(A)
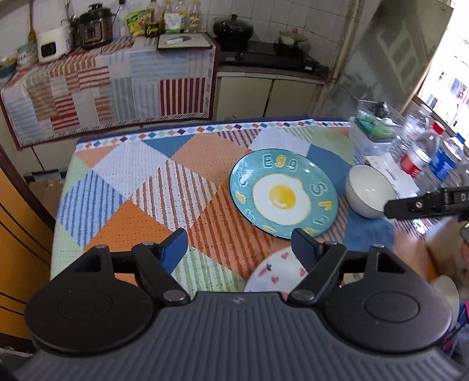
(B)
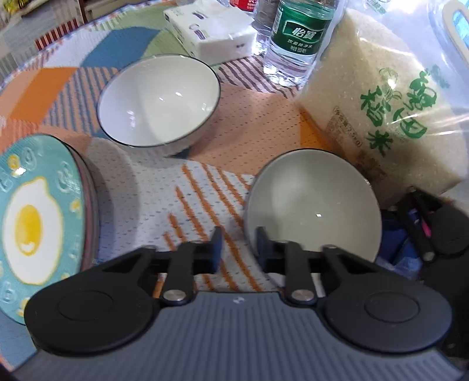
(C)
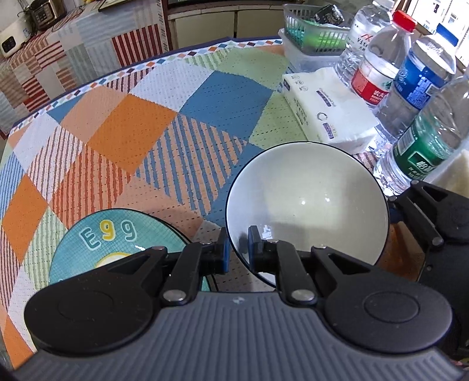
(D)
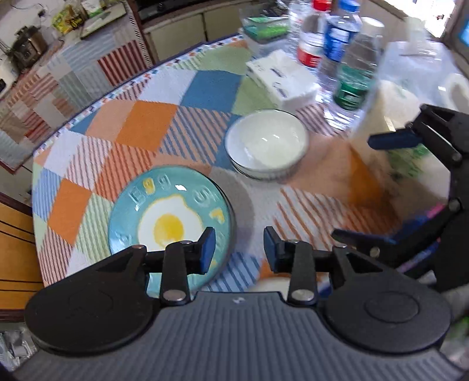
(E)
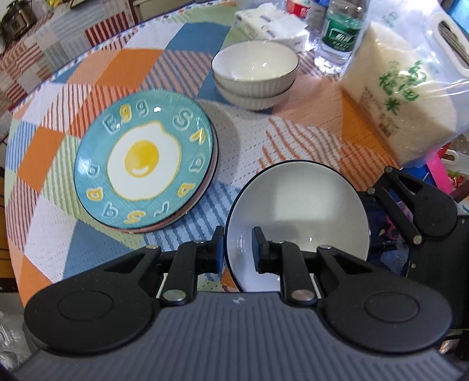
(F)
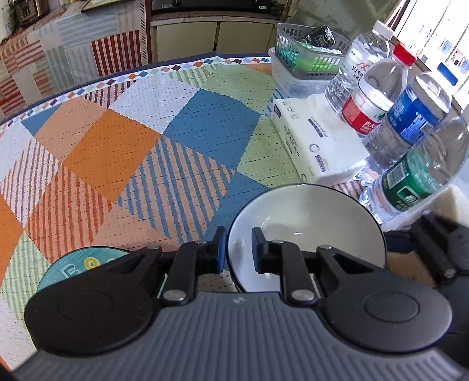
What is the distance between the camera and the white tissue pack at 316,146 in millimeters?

263

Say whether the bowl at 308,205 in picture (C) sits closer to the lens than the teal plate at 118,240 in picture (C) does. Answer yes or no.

Yes.

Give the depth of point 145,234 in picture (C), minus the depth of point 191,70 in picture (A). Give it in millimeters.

-812

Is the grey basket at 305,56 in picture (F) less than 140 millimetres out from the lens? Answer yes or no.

No.

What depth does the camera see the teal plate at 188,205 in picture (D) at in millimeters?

332

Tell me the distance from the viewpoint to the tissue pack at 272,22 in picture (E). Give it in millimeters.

335

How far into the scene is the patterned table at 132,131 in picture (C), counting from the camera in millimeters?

305

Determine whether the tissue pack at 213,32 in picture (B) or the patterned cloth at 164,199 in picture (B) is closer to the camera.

patterned cloth

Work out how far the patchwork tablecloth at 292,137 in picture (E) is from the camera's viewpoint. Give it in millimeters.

304

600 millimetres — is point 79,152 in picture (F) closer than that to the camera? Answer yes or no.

Yes.

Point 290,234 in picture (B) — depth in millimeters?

179

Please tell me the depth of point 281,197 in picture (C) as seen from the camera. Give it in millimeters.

177

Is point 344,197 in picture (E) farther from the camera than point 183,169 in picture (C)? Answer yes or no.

No.

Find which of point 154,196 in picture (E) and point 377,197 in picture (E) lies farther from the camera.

point 154,196 in picture (E)

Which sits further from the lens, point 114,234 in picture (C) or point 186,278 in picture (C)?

point 114,234 in picture (C)

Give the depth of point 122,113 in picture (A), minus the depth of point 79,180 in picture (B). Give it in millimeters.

912

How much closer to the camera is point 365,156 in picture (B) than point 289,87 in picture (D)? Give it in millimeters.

190

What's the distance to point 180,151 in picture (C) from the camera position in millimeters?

290

